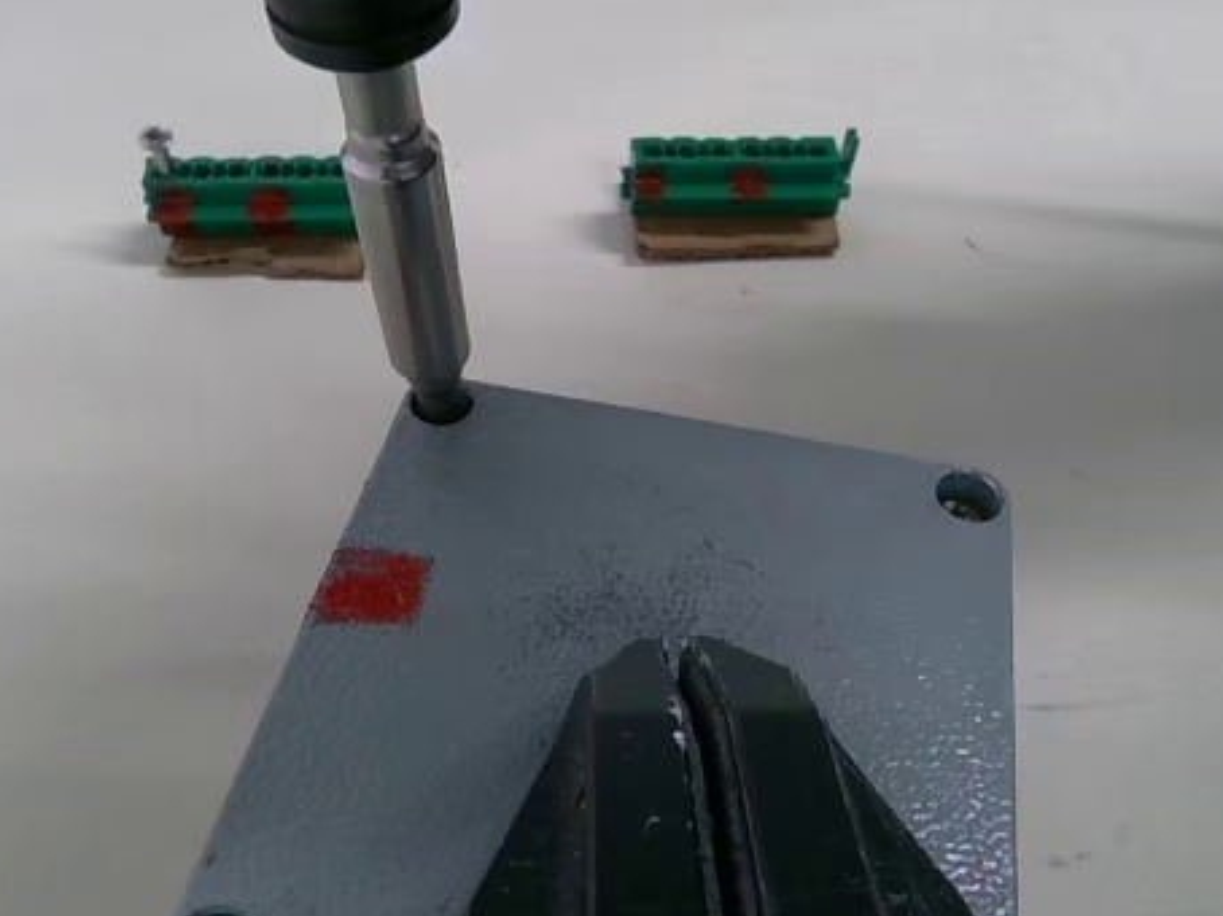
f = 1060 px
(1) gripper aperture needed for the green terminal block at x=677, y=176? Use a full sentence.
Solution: Side to side, the width of the green terminal block at x=677, y=176 is about 15 mm.
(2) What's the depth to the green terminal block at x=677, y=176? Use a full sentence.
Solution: The estimated depth of the green terminal block at x=677, y=176 from the camera is 209 mm.
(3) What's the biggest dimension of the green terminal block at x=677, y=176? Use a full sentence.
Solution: The span of the green terminal block at x=677, y=176 along its longest direction is 46 mm.
